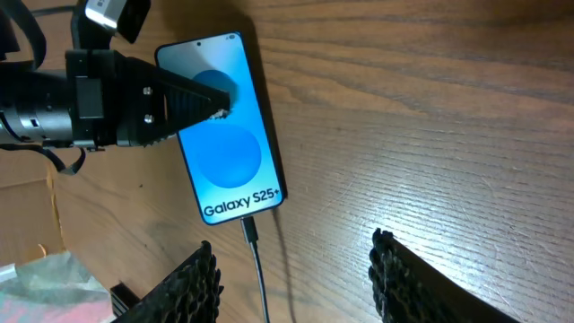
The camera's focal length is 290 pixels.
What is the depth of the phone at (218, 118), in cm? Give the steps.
True size ≈ 15.4 cm
Edges: (196, 39), (246, 215)
Size in the image = √((246 - 196)² + (215 - 39)²) = 183 px
Depth = focal length · true size / size in the image = 290 · 15.4 / 183 = 24.4 cm
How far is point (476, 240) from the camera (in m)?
0.179
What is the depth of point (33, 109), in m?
0.202
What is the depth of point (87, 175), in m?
0.578
